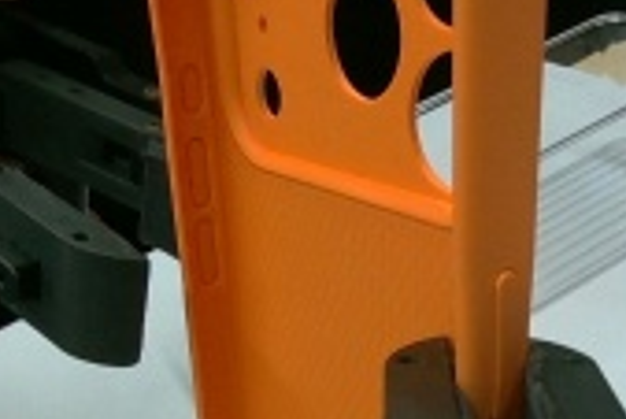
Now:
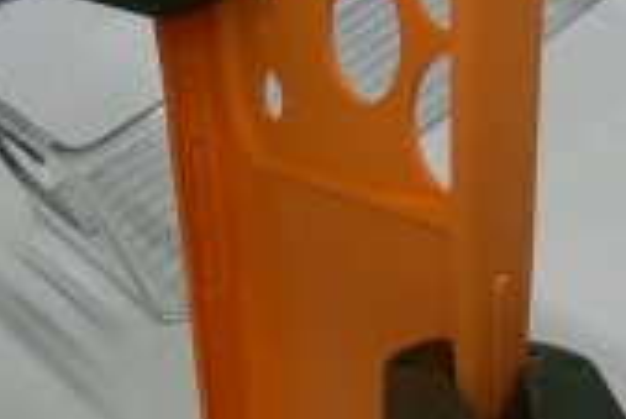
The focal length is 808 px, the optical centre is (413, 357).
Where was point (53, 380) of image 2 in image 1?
out of view
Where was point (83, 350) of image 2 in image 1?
out of view
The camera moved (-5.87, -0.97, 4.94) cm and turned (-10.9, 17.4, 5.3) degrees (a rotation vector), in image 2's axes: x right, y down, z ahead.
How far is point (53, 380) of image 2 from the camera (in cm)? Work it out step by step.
Same point in image 1: out of view, so can't triangulate
Depth ≈ 25.8 cm
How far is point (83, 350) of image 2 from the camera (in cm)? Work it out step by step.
Same point in image 1: out of view, so can't triangulate
Depth ≈ 26.4 cm
